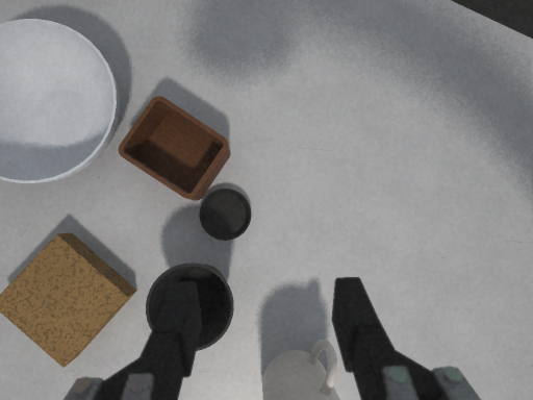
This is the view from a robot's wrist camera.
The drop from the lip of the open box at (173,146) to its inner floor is 4.4cm.
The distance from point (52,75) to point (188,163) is 19.7cm.
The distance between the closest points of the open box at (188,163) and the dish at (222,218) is 0.5cm.
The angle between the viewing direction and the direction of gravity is 4 deg.
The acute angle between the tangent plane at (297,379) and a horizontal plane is 90 deg.
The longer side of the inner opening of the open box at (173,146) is 9.0cm.
